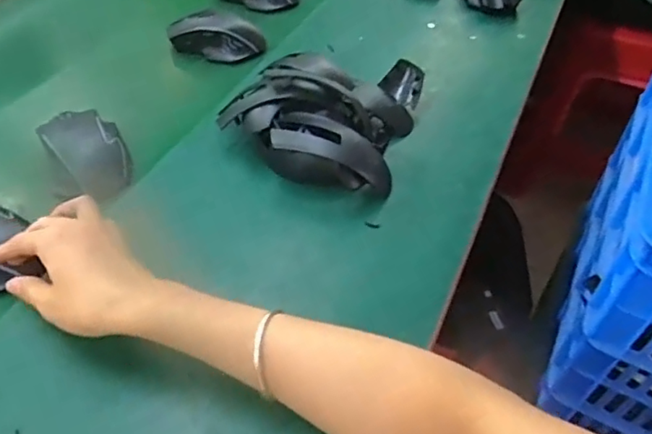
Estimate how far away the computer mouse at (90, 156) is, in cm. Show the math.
Edges: (73, 111), (100, 202)
True size ~ 9.0 cm
Size in pixels = sqrt((100 - 73)**2 + (202 - 111)**2) = 95 px
Focal length ~ 560 px
Depth = focal length * true size / size in pixels = 560 * 9.0 / 95 = 53.1 cm
